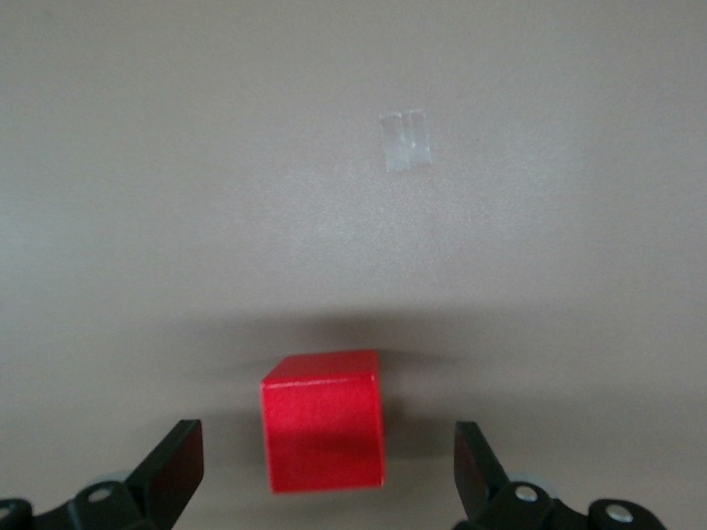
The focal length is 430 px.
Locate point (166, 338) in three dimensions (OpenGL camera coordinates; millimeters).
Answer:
(-100, -36, -225)

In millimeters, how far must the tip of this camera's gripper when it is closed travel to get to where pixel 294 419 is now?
15

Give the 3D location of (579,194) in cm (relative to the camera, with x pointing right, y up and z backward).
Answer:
(11.3, 3.8, -21.7)

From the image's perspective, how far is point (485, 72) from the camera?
0.219m

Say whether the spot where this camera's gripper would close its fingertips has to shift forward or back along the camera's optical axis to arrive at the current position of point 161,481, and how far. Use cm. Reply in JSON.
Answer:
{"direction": "back", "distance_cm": 4.5}

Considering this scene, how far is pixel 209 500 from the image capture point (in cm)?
22.3

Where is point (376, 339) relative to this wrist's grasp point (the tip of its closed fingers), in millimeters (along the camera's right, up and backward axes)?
(20, 26, -56)

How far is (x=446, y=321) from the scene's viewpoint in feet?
0.719

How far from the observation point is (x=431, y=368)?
8.64 inches

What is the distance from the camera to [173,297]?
0.224 meters

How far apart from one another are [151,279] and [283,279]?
70 mm

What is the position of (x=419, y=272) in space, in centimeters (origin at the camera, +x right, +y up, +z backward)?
(3.2, -0.1, -22.0)

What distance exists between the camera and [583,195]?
0.217m

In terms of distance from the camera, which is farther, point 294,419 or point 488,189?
point 488,189

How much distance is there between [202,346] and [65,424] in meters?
0.086

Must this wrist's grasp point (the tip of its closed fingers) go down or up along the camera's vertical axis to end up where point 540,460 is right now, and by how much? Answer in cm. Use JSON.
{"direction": "down", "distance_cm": 3.5}

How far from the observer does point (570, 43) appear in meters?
0.218

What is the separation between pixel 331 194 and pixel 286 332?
7.5 cm

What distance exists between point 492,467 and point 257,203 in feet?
0.539

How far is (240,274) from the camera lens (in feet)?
0.732

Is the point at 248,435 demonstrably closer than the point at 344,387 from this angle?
No

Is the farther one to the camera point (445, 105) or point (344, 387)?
point (445, 105)

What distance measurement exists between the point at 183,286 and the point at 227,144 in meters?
0.078

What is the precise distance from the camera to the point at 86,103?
22.7 centimetres

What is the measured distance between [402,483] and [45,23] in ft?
1.009
